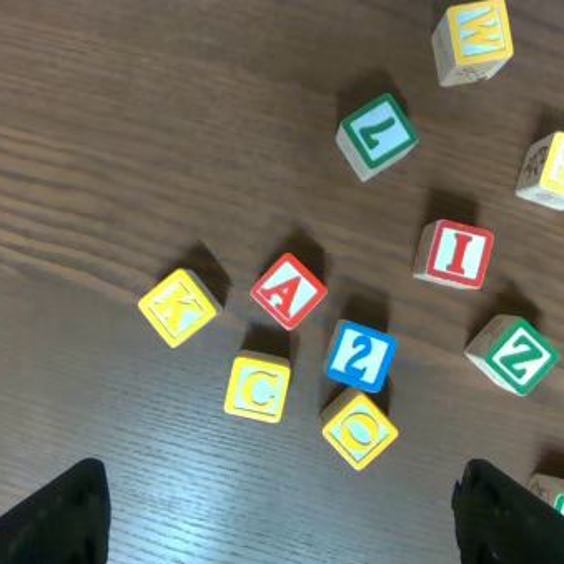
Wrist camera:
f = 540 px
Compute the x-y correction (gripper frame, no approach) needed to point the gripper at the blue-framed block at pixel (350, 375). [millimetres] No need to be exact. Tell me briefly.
Shift 37 mm right and 84 mm down.
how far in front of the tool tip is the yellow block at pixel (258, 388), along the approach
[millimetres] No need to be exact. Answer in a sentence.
Only counting the approach direction, the yellow block at pixel (258, 388) is forward of the fingertip plane by 158 mm.
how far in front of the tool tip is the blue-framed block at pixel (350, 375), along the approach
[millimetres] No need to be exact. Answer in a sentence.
Only counting the approach direction, the blue-framed block at pixel (350, 375) is forward of the fingertip plane by 161 mm.
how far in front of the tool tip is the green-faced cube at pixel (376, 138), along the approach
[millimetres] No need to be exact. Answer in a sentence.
Only counting the approach direction, the green-faced cube at pixel (376, 138) is forward of the fingertip plane by 211 mm.
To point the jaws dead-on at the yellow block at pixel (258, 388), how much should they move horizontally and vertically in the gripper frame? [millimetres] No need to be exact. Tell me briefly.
Shift 9 mm left and 90 mm down.
